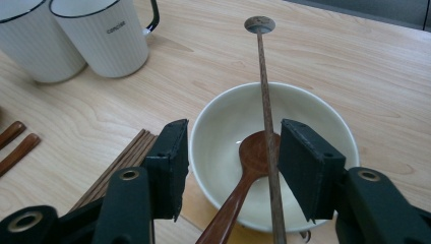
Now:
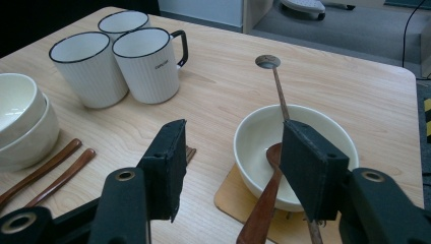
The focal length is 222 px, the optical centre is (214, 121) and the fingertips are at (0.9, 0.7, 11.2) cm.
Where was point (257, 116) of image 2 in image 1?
[230, 98]
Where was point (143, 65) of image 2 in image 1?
[90, 28]
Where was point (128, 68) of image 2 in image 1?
[73, 32]
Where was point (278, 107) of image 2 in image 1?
[258, 85]
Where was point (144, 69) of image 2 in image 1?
[93, 33]
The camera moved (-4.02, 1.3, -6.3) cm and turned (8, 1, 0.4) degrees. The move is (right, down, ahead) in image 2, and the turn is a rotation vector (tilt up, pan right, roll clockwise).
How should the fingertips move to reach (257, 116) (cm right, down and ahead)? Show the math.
In image 1: (230, 98)
Lens distortion: small
Without the rotation = (230, 98) rotated by (-8, -1, -0.4) degrees = (226, 129)
Parallax in x = 226 - 257 = -31 px
Pixels from centre = 226 - 214 = 12 px
Depth = (focal length · move right - pixels from centre · move ahead) / parallax = (222 · (-4.02) - 12 · (-6.3)) / (-31) = (-892.44 - (-75.6)) / (-31) = -816.84 / (-31) = 26.3 cm
Right of the camera = (x - centre x) · depth / focal length = (257 - 214) · 26.3 / 222 = 5.1 cm
Down from the camera = (y - centre y) · depth / focal length = (116 - 121) · 26.3 / 222 = -0.6 cm
From the fingertips = (right, down, depth) - fingertips = (5.1, -0.6, 26.3) - (0.9, 0.7, 11.2) = (4.2, -1.3, 15.1) cm
Between the fingers? no
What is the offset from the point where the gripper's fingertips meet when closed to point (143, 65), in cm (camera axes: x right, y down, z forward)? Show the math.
In image 1: (90, 28)
Lens distortion: small
Without the rotation = (90, 28) rotated by (-8, -1, -0.4) degrees = (90, 63)
Parallax in x = 90 - 143 = -53 px
Pixels from centre = 90 - 214 = -124 px
Depth = (focal length · move right - pixels from centre · move ahead) / parallax = (222 · (-4.02) - (-124) · (-6.3)) / (-53) = (-892.44 - 781.2) / (-53) = -1673.64 / (-53) = 31.6 cm
Right of the camera = (x - centre x) · depth / focal length = (143 - 214) · 31.6 / 222 = -10.1 cm
Down from the camera = (y - centre y) · depth / focal length = (65 - 121) · 31.6 / 222 = -8.0 cm
From the fingertips = (right, down, depth) - fingertips = (-10.1, -8.0, 31.6) - (0.9, 0.7, 11.2) = (-11.0, -8.7, 20.4) cm
Between the fingers? no
